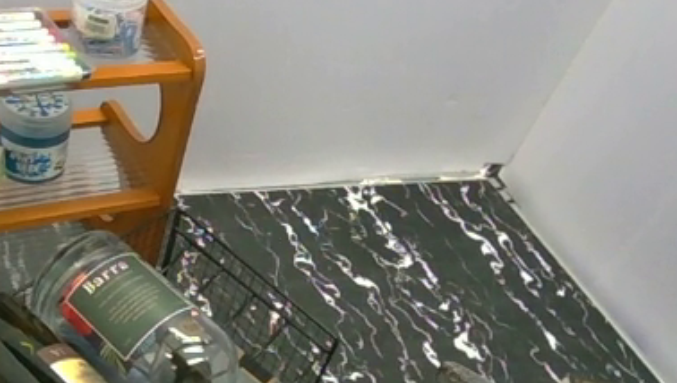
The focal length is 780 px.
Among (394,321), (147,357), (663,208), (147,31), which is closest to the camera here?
(147,357)

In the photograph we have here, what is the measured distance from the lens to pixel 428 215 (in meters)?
1.106

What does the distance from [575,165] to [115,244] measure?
2.532ft

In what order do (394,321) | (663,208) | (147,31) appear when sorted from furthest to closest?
(663,208) → (394,321) → (147,31)

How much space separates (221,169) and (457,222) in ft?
1.111

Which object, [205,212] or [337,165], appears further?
[337,165]

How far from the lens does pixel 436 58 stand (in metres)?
1.061

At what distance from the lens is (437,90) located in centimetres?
110.0

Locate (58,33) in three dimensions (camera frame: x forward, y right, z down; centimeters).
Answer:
(58.1, -21.4, -12.2)

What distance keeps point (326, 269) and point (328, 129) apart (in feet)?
0.669

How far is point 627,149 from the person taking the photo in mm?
1095

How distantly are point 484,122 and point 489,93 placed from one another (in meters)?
0.053

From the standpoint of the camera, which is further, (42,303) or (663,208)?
(663,208)

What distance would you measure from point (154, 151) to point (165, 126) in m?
0.034

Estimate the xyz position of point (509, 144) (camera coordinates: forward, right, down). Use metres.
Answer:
(1.244, 0.251, -0.068)

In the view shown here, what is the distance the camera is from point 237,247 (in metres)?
0.919

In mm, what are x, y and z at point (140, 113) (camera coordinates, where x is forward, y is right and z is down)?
(897, -232, -92)

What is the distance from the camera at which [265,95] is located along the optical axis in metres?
0.968

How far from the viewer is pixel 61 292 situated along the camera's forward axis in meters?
0.548

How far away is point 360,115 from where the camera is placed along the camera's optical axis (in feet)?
3.490

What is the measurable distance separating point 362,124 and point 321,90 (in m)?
0.098

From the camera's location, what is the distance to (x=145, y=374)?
0.525m
